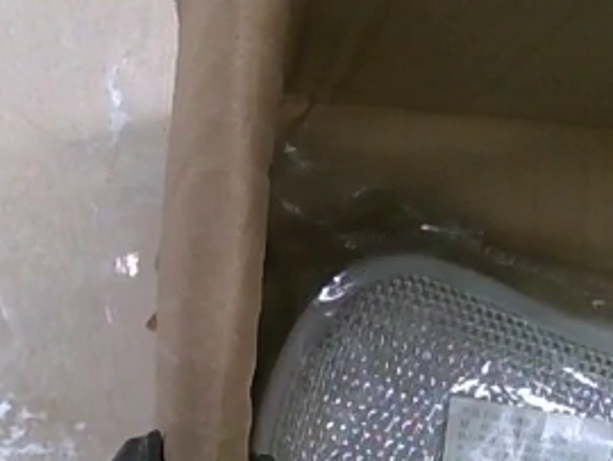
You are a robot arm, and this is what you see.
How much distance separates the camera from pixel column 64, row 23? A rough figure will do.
30 centimetres.

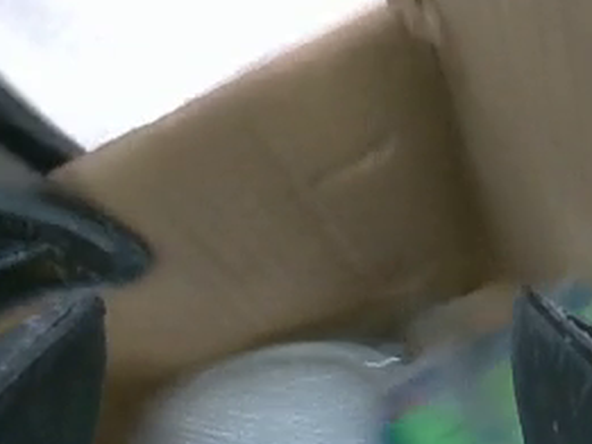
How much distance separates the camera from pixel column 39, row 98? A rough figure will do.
40 centimetres.

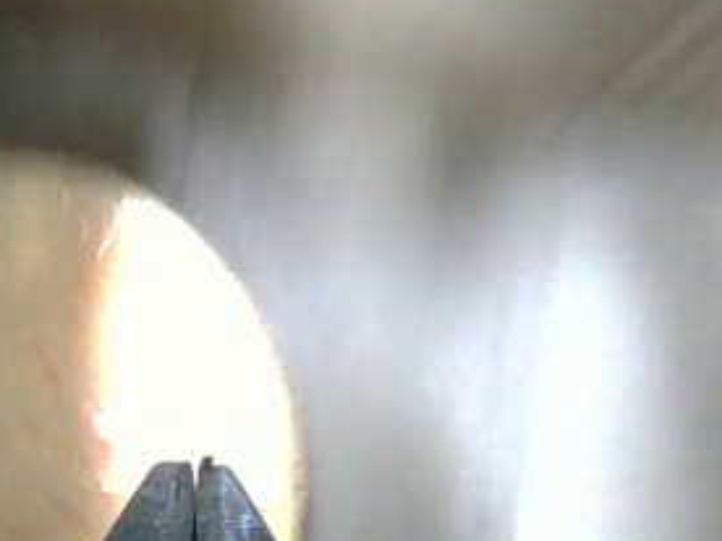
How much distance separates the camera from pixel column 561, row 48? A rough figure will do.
23 centimetres.

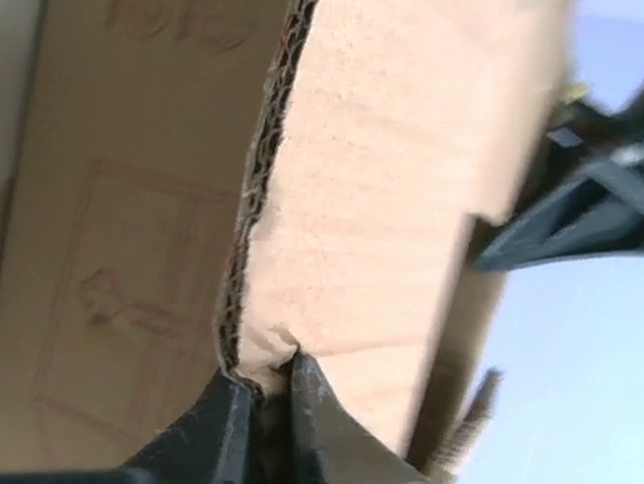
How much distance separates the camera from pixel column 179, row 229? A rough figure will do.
20 centimetres.

